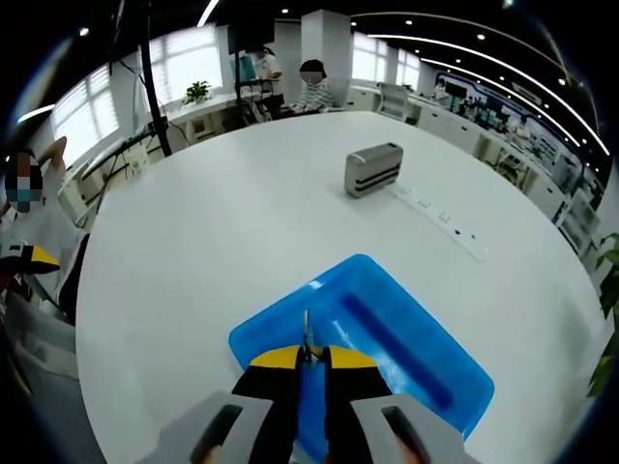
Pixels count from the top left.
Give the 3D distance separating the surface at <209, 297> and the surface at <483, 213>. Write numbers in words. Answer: forty-seven centimetres
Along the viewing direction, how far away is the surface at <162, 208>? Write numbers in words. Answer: twenty-nine centimetres
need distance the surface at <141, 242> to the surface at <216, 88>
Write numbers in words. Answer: four hundred seven centimetres
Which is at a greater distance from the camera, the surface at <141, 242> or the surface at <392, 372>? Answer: the surface at <141, 242>
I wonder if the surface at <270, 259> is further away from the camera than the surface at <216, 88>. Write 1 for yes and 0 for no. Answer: 0
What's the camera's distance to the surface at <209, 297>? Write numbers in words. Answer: nineteen centimetres
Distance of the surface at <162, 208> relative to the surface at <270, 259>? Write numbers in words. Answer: twenty-five centimetres
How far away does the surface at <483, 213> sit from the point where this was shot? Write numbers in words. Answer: twenty-nine centimetres
